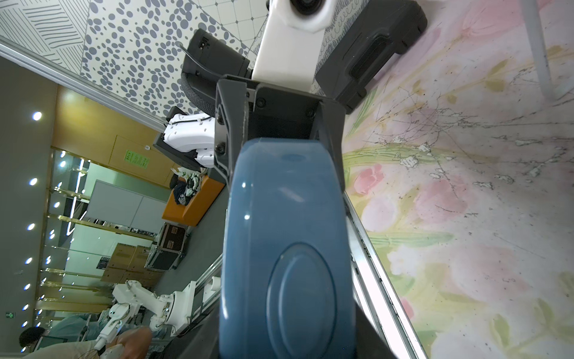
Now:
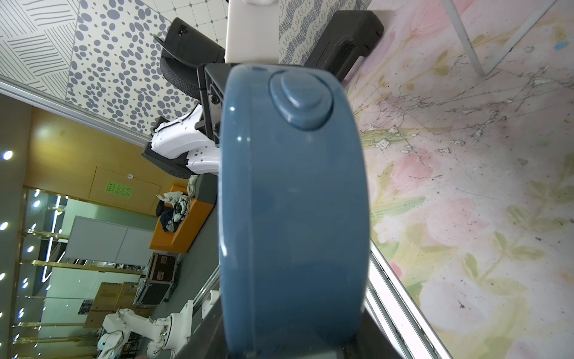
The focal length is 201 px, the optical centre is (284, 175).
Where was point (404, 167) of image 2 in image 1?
[431, 193]
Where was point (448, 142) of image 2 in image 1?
[492, 176]
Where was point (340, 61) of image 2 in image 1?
[370, 57]
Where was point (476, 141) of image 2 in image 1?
[530, 182]
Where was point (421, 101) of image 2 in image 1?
[463, 119]
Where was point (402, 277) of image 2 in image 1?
[414, 319]
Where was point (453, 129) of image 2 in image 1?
[500, 161]
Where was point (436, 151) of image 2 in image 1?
[474, 183]
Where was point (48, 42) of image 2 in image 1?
[63, 13]
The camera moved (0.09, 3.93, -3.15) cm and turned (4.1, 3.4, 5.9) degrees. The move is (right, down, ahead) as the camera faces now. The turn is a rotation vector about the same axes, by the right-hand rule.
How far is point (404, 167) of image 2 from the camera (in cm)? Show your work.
Same point in image 1: (431, 193)
Lens distortion: small
With the camera's turn undone = (431, 193) rotated by (-4.1, -3.4, -5.9) degrees = (416, 192)
Disparity in y = 192 − 167 = 25 px
Pixels from centre = 192 − 175 = 17 px
Depth = (focal length × move down − pixels from centre × move ahead) ÷ disparity = (201 × 3.93 − 17 × (-3.15)) ÷ 25 = (789.93 − (-53.55)) ÷ 25 = 843.48 ÷ 25 = 33.7 cm
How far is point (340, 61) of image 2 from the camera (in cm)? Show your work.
Same point in image 1: (370, 57)
Lens distortion: small, but non-square pixels can throw off triangulation
Depth by eye ≈ 51.4 cm
